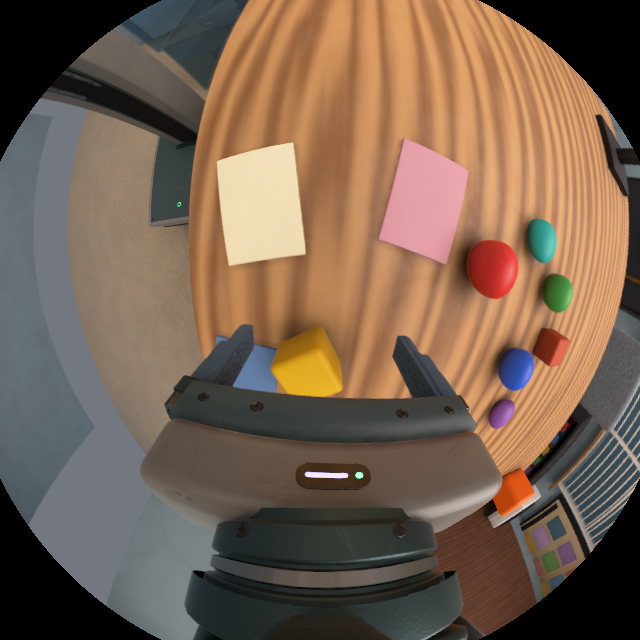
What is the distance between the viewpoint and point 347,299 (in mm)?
209

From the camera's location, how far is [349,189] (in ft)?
0.56

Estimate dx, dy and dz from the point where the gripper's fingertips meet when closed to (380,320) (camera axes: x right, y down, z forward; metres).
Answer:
(0.058, -0.016, 0.053)

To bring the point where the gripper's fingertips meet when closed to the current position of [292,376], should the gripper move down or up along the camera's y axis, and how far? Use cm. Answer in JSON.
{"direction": "down", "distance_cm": 3.2}

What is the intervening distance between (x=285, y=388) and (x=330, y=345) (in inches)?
2.42

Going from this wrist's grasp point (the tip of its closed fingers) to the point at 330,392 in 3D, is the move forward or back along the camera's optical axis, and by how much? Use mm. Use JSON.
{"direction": "forward", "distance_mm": 24}

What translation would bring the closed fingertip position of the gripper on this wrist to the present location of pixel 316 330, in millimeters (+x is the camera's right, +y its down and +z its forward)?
(-7, -7, 44)

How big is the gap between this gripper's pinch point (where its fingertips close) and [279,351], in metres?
0.06

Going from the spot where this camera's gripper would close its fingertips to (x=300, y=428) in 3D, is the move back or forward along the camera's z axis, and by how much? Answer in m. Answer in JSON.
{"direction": "back", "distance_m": 0.103}

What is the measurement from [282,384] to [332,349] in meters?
0.06

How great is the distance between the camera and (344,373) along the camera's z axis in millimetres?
241

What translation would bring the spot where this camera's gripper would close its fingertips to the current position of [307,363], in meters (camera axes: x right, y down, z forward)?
(-0.014, 0.019, 0.013)

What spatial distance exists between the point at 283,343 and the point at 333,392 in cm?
7.1

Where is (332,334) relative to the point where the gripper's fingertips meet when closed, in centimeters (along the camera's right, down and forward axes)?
(0.9, -0.2, 6.0)

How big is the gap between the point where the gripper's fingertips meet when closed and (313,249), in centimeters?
8.7

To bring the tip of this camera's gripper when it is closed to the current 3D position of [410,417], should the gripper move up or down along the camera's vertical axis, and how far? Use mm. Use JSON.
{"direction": "down", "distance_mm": 17}

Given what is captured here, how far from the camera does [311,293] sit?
0.21 m

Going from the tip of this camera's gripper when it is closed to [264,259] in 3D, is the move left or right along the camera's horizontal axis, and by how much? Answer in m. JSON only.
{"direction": "left", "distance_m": 0.056}

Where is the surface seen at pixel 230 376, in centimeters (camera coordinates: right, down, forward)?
(-5.3, 3.3, 11.6)

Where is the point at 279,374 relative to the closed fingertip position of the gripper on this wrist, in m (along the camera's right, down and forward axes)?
(-0.039, 0.031, 0.018)
